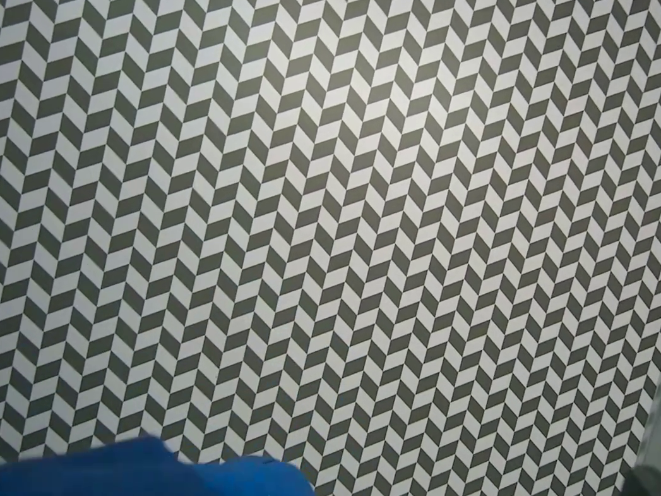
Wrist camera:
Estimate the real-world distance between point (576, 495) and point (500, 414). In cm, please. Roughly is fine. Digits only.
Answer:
16
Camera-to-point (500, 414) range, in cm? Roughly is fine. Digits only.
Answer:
54
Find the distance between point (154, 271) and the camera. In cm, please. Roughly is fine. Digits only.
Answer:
52
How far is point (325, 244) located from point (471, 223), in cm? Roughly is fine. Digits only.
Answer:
18
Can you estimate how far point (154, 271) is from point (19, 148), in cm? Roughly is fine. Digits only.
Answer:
19
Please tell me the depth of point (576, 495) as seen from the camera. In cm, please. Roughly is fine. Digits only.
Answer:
56
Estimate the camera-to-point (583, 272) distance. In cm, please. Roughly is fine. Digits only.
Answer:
52
